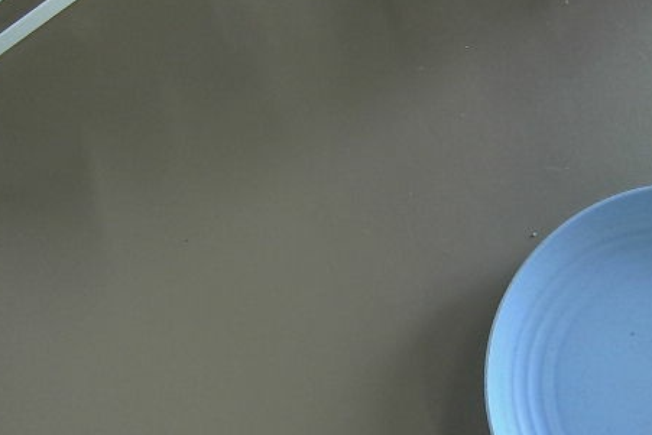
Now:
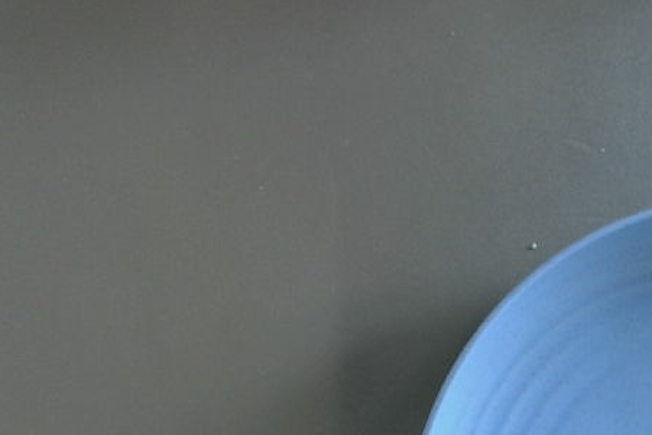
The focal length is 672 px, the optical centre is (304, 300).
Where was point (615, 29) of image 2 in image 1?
[563, 93]
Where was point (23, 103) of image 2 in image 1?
[220, 204]
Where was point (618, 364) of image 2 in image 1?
[596, 295]
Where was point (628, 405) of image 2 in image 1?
[606, 318]
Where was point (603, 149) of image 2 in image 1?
[567, 168]
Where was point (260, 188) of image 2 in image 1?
[366, 229]
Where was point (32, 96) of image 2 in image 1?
[224, 199]
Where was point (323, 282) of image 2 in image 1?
[413, 277]
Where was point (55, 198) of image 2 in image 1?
[250, 256]
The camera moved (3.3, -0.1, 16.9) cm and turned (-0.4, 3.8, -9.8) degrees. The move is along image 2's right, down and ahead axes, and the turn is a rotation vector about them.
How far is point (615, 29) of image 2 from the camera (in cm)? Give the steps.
Match in image 1: (563, 93)
Lens distortion: small
With the camera's turn undone = (563, 93) rotated by (0.4, -3.8, 9.8) degrees = (544, 135)
Shift in y = 135 - 29 = 106 px
Pixels from centre = 135 - 300 = -165 px
Depth = (focal length * move down - pixels from centre * move ahead) / shift = (672 * (-0.1) - (-165) * 16.9) / 106 = (-67.2 - (-2788.5)) / 106 = 2721.3 / 106 = 25.7 cm
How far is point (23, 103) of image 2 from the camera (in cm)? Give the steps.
Match in image 1: (220, 204)
Lens distortion: small
With the camera's turn undone = (220, 204) rotated by (0.4, -3.8, 9.8) degrees = (193, 181)
Shift in x = 193 - 23 = 170 px
Pixels from centre = 193 - 304 = -111 px
Depth = (focal length * move right - pixels from centre * move ahead) / shift = (672 * 3.3 - (-111) * 16.9) / 170 = (2217.6 - (-1875.9)) / 170 = 4093.5 / 170 = 24.1 cm
